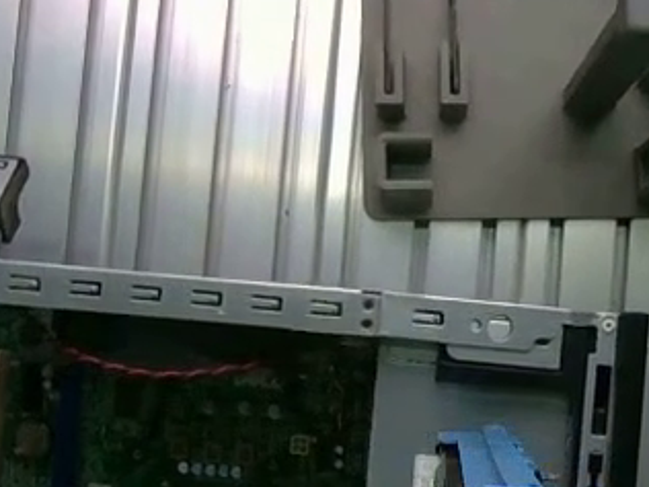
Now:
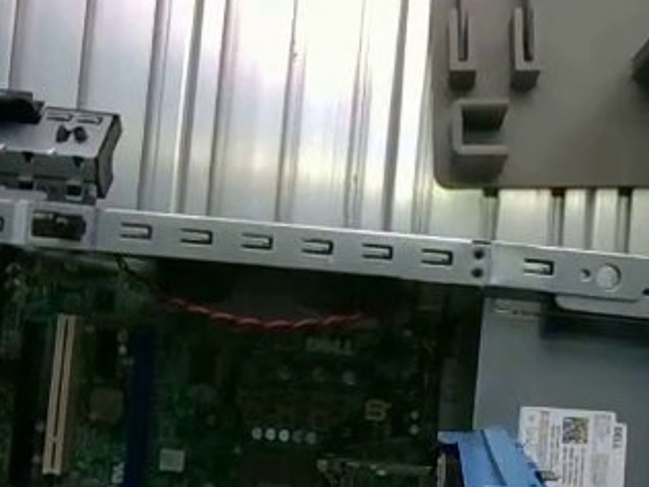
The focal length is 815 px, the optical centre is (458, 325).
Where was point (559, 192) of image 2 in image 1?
[490, 223]
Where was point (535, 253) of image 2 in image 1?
[425, 304]
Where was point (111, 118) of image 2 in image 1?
[17, 161]
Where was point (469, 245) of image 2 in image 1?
[358, 296]
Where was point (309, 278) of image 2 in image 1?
[199, 328]
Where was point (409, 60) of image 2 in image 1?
[340, 91]
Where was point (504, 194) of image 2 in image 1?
[434, 226]
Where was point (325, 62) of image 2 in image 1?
[256, 94]
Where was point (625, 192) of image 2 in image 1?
[557, 223]
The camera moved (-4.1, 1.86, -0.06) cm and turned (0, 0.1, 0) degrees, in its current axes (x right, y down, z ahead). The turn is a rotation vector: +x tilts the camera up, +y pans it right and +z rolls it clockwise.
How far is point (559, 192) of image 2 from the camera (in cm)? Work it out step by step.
In image 1: (490, 223)
Lens distortion: small
Corrected for the turn = (490, 223) rotated by (0, -0.1, 0) degrees = (489, 223)
Shift in x = 489 - 559 = -70 px
Pixels from centre = 489 - 458 = 31 px
Depth = (focal length × move right - pixels from centre × move ahead) / shift = (815 × (-4.1) - 31 × (-0.06)) / (-70) = (-3341.5 - (-1.86)) / (-70) = -3339.64 / (-70) = 47.7 cm
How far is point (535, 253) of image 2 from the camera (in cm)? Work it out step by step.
In image 1: (425, 304)
Lens distortion: small
Corrected for the turn = (425, 304) rotated by (0, -0.1, 0) degrees = (424, 304)
Shift in x = 424 - 535 = -111 px
Pixels from centre = 424 - 458 = -34 px
Depth = (focal length × move right - pixels from centre × move ahead) / shift = (815 × (-4.1) - (-34) × (-0.06)) / (-111) = (-3341.5 - 2.04) / (-111) = -3343.54 / (-111) = 30.1 cm
